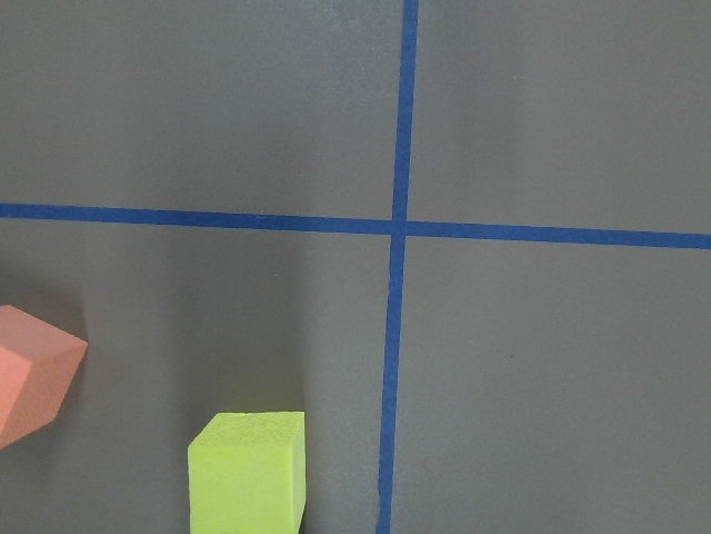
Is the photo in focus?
Yes, the photo looks reasonably sharp, with soft shadows on the surface.

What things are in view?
Two blocks and crossed tape lines

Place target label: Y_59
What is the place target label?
Y_59

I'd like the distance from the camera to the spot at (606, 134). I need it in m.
0.344

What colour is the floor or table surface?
The surface is grey.

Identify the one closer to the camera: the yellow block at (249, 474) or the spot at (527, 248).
yellow block at (249, 474)

